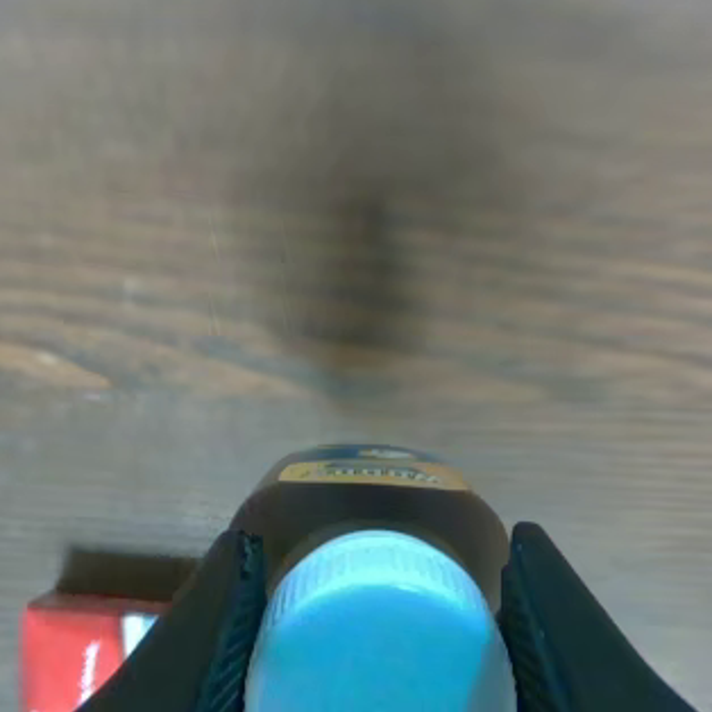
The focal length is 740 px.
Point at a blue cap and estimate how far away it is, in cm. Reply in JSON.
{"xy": [382, 645], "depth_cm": 7.3}
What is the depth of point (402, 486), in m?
0.096
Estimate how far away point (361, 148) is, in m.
0.288
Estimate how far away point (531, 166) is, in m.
0.286
